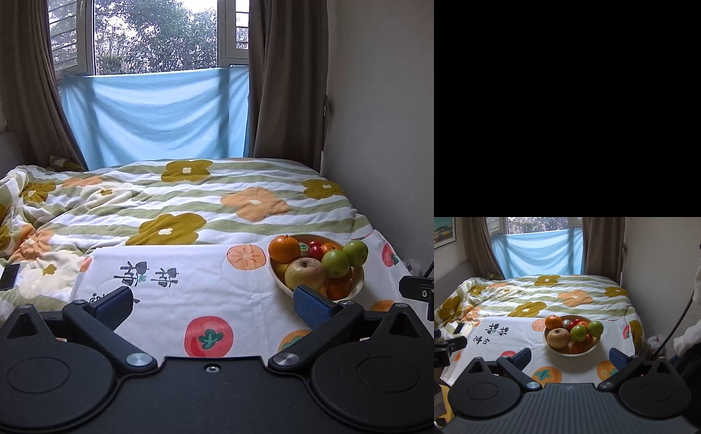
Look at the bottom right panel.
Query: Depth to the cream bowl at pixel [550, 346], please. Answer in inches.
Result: Around 15.0 in.
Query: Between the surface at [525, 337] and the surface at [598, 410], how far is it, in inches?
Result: Around 17.7 in.
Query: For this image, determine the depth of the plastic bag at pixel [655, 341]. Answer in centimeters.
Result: Around 73.1 cm.
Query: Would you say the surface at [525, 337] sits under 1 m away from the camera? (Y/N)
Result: Y.
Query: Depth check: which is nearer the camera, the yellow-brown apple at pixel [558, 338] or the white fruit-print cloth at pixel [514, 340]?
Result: The yellow-brown apple.
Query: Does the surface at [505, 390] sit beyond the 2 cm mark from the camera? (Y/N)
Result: Y.
